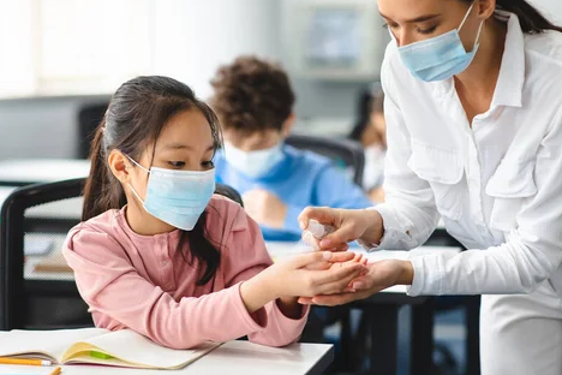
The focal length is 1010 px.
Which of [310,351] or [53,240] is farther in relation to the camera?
[53,240]

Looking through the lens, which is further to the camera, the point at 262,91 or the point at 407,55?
the point at 262,91

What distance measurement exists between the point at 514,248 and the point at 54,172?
2.93 metres

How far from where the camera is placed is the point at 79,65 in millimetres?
6693

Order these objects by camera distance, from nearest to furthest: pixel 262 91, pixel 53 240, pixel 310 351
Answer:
pixel 310 351 → pixel 53 240 → pixel 262 91

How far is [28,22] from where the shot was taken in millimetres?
6009

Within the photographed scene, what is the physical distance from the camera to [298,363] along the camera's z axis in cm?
152

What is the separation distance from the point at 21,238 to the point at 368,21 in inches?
232

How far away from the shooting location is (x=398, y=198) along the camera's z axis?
6.71 ft

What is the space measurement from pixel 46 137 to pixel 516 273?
4676 mm

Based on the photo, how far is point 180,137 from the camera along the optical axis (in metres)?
1.74

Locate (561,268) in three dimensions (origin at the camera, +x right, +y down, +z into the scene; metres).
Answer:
(0.50, 0.14, 1.80)

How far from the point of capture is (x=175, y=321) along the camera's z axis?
1.57m

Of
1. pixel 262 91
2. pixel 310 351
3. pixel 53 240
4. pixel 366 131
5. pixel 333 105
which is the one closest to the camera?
pixel 310 351

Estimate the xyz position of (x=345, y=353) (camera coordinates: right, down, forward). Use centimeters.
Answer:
(19, 49, 299)

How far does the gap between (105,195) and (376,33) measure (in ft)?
19.6

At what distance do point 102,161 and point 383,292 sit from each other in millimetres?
729

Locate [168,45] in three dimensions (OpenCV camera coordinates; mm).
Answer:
(-528, -670, 4728)

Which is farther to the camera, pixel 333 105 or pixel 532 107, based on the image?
pixel 333 105

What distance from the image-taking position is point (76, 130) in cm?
573

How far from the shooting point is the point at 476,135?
1834 millimetres

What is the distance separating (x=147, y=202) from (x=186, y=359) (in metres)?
0.35

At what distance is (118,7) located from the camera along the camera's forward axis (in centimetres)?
722
